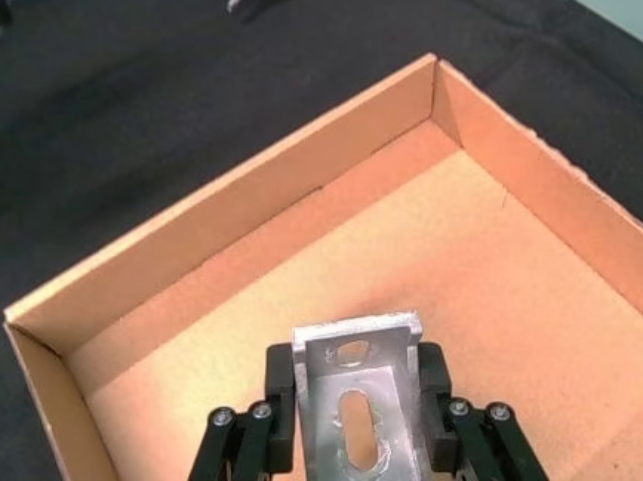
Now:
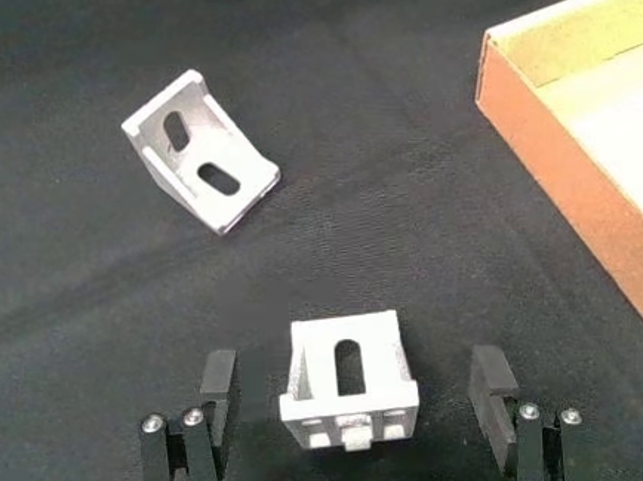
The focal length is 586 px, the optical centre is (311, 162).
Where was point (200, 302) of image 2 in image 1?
out of view
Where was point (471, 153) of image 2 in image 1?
[38, 419]
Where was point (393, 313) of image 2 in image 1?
out of view
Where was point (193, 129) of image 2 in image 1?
out of view
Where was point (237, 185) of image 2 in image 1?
out of view
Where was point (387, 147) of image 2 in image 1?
out of view
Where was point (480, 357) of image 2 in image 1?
out of view
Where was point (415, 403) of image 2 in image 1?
out of view
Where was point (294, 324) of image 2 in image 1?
out of view
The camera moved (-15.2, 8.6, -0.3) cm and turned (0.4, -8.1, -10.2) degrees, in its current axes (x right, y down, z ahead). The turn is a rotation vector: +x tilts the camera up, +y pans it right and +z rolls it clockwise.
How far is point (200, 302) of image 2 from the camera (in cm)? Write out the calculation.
Same point in image 1: out of view, so can't triangulate
Depth by eye ≈ 20.9 cm
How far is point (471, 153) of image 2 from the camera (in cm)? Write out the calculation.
Same point in image 1: (38, 419)
Lens distortion: small
Corrected for the turn = (38, 419) rotated by (-0.4, 8.1, 10.2) degrees = (94, 366)
Shift in x = 94 − 471 = -377 px
Pixels from centre = 94 − 311 = -217 px
Depth = (focal length × move right − pixels from centre × move ahead) / shift = (586 × (-15.2) − (-217) × (-0.3)) / (-377) = (-8907.2 − 65.1) / (-377) = -8972.3 / (-377) = 23.8 cm
